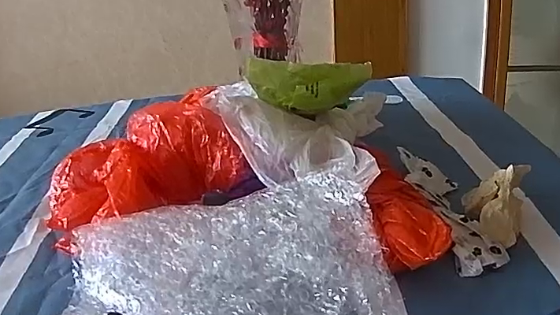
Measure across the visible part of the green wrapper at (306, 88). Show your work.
Physical size ≈ 7.4 cm
Endpoints: (251, 85), (355, 91)
Size in pixels = √((355 - 251)² + (91 - 85)²) = 104 px
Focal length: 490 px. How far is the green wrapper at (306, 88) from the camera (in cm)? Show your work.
Depth = focal length · physical size / size in pixels = 490 · 7.4 / 104 = 34.9 cm
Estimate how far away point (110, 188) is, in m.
0.305
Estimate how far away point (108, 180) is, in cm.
31.3
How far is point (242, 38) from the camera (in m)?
0.688
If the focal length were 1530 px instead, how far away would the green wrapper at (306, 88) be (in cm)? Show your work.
Depth = focal length · physical size / size in pixels = 1530 · 7.4 / 104 = 108.9 cm
